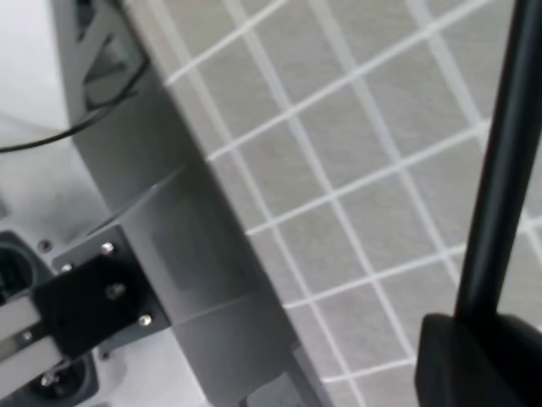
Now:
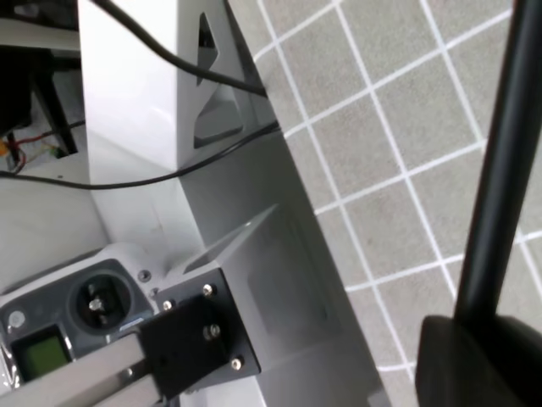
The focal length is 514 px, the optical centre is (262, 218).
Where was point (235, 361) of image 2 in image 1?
[142, 318]
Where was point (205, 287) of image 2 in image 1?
[104, 245]
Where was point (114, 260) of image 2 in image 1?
[10, 232]
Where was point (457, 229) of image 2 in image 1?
[342, 160]
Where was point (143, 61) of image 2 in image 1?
[19, 15]
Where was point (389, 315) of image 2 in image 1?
[287, 252]
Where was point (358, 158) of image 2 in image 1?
[245, 99]
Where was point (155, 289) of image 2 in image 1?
[57, 258]
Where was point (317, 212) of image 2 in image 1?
[210, 157]
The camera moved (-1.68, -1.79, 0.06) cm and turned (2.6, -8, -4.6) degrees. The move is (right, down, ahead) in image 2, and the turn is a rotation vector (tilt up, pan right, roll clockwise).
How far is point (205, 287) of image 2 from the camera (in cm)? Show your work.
Same point in image 1: (104, 245)
Lens distortion: small
Without the rotation = (104, 245) rotated by (-2.6, 8, 4.6) degrees = (177, 258)
Parallax in y = 258 - 287 = -29 px
Pixels from centre = 258 - 218 = 40 px
Depth = (focal length · move down - pixels from centre · move ahead) / parallax = (514 · (-1.79) - 40 · 0.06) / (-29) = (-920.06 - 2.4) / (-29) = -922.46 / (-29) = 31.8 cm
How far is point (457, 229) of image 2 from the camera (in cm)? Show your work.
Same point in image 1: (342, 160)
Lens distortion: small
Without the rotation = (342, 160) rotated by (-2.6, 8, 4.6) degrees = (421, 192)
Parallax in y = 192 - 229 = -37 px
Pixels from centre = 192 - 218 = -26 px
Depth = (focal length · move down - pixels from centre · move ahead) / parallax = (514 · (-1.79) - (-26) · 0.06) / (-37) = (-920.06 - (-1.56)) / (-37) = -918.5 / (-37) = 24.8 cm
